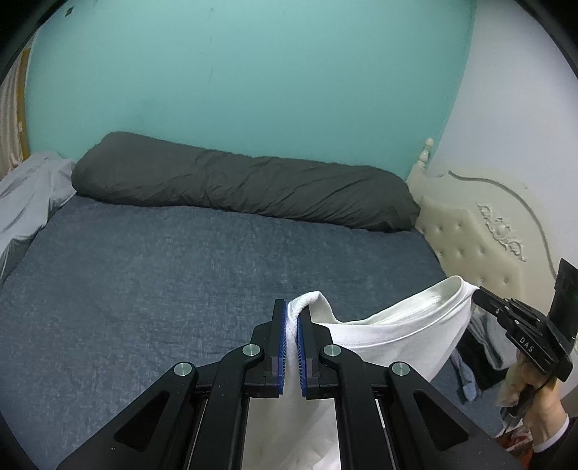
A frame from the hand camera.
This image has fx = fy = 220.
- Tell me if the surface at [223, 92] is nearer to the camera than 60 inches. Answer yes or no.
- Yes
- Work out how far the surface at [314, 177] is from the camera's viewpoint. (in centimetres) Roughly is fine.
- Around 104 centimetres.
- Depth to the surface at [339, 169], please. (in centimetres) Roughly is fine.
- The surface at [339, 169] sits about 113 centimetres away.
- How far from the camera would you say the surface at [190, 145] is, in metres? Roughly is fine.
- The surface at [190, 145] sits about 0.99 metres away.
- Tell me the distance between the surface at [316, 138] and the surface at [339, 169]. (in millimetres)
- My estimate is 207 millimetres.
